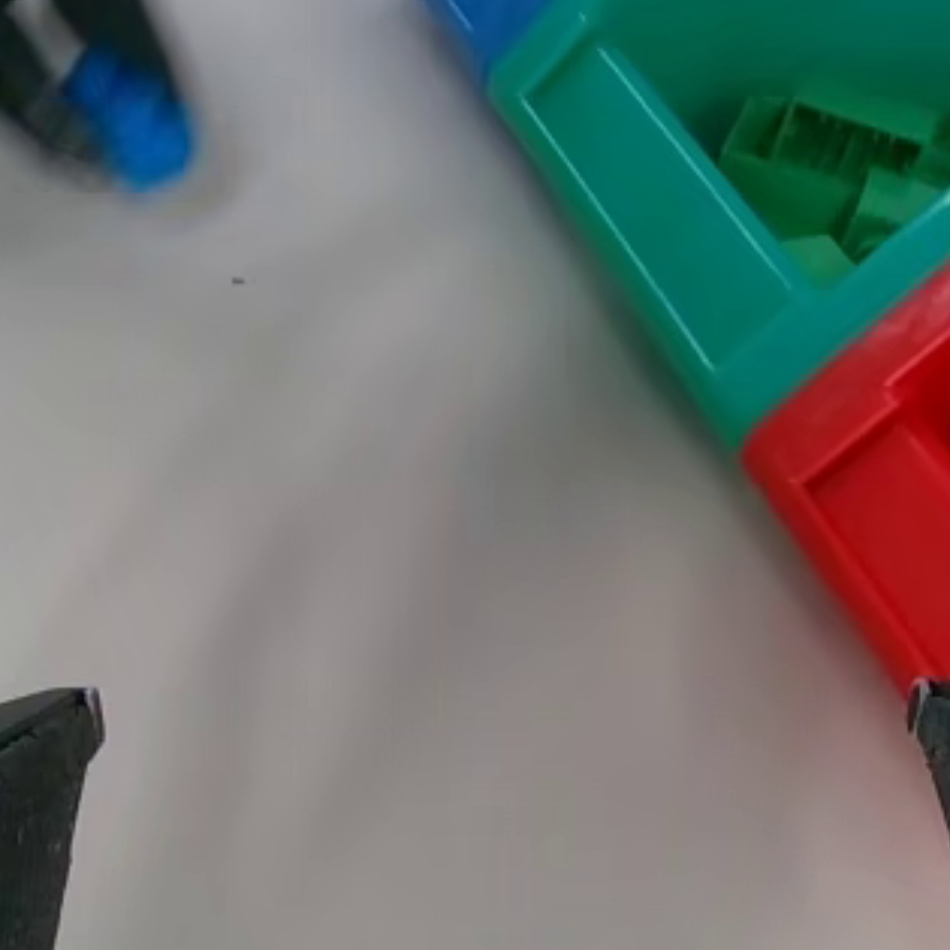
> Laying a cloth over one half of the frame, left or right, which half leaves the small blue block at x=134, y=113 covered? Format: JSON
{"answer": "left"}
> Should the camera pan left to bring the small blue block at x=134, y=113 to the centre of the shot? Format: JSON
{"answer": "yes"}
